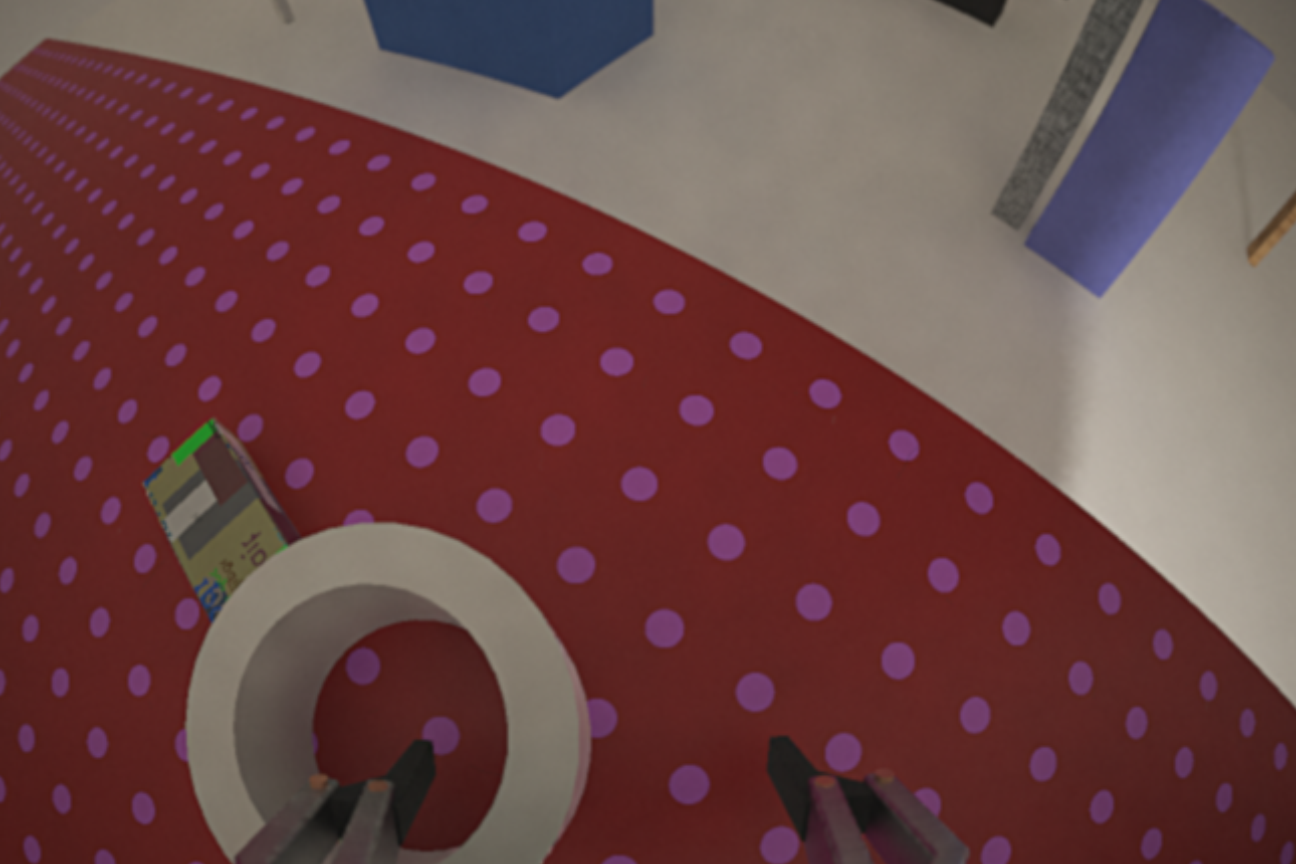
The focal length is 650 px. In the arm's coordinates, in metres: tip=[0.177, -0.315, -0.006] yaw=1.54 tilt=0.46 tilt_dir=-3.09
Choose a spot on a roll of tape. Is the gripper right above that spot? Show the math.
Roll of tape: at (314, 627)
Going straight down, the gripper lands at: (604, 759)
Error right in the image ≈ -0.083 m
Error up in the image ≈ 0.035 m
Image right, in the arm's axes = (cos(yaw), sin(yaw)) = (cos(1.54), sin(1.54)) = (0.031, 1.000)
Image up, in the arm's axes = (-sin(yaw), cos(yaw)) = (-1.000, 0.031)
Move = error right * image right + error up * image up = -0.083 * (0.031, 1.000) + 0.035 * (-1.000, 0.031) = (-0.038, -0.082) m
Target = tip + move = (0.177, -0.315) + (-0.038, -0.082) = (0.139, -0.397) m
Length of the move = sqrt((-0.038)^2 + (-0.082)^2) = 0.090 m
Lined up (within 0.02 m)? 0.090 >= 0.02, so no
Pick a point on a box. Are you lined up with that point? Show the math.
Box: at (218, 513)
Going straight down, the gripper lands at: (604, 759)
Error right in the image ≈ -0.131 m
Error up in the image ≈ 0.074 m
Image right, in the arm's axes = (cos(yaw), sin(yaw)) = (cos(1.54), sin(1.54)) = (0.031, 1.000)
Image up, in the arm's axes = (-sin(yaw), cos(yaw)) = (-1.000, 0.031)
Move = error right * image right + error up * image up = -0.131 * (0.031, 1.000) + 0.074 * (-1.000, 0.031) = (-0.078, -0.129) m
Target = tip + move = (0.177, -0.315) + (-0.078, -0.129) = (0.099, -0.444) m
Length of the move = sqrt((-0.078)^2 + (-0.129)^2) = 0.151 m
Lined up (within 0.02 m)? 0.151 >= 0.02, so no
